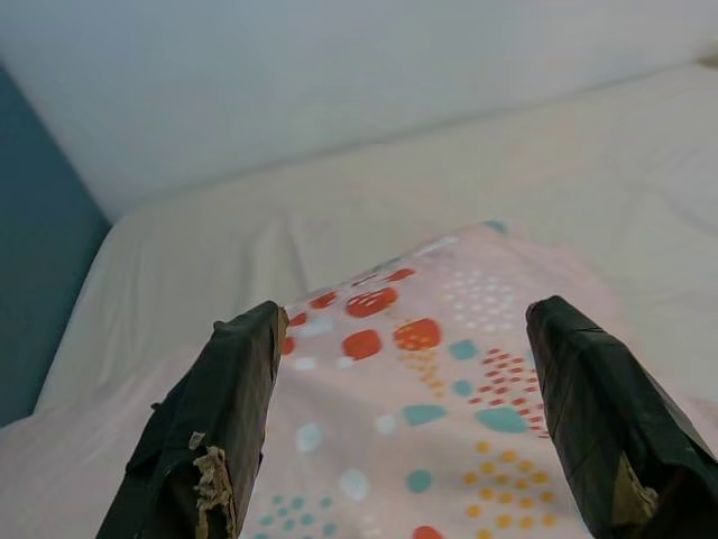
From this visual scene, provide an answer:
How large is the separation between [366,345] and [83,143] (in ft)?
2.48

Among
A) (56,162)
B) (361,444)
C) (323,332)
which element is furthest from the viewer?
(56,162)

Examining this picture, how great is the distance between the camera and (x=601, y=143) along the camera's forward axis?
2.643 feet

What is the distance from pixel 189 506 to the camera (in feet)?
0.20

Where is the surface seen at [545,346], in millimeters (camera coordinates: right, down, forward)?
(40, 17, 96)

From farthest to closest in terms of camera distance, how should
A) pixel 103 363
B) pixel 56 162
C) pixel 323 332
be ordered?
pixel 56 162
pixel 103 363
pixel 323 332

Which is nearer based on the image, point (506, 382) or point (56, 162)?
point (506, 382)

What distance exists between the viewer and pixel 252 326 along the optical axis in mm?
88

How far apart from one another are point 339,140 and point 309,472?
735 mm

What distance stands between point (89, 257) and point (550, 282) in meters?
0.78

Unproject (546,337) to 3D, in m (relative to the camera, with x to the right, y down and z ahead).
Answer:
(0.040, 0.015, 0.095)

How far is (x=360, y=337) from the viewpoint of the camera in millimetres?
351

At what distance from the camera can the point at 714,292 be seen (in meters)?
0.51

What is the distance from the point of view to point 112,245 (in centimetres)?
83.6

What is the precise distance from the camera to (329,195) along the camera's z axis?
81.0 cm

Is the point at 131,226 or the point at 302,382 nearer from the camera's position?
the point at 302,382

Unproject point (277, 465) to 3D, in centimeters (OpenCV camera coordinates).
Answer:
(-5.1, 12.7, 29.1)

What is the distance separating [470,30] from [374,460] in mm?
813

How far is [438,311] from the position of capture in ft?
1.20

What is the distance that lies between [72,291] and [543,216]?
757 mm

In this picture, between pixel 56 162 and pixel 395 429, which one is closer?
pixel 395 429

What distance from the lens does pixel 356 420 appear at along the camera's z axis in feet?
1.00

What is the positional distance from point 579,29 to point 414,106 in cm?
34.8
